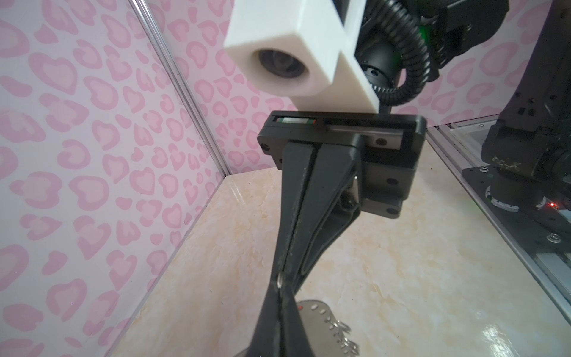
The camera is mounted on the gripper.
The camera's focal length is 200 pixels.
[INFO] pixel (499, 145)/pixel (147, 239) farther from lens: pixel (147, 239)
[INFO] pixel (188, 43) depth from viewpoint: 24.8 inches
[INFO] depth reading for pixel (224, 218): 24.2 inches
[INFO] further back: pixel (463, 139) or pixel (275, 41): pixel (463, 139)
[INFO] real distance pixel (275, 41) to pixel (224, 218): 23.3 inches
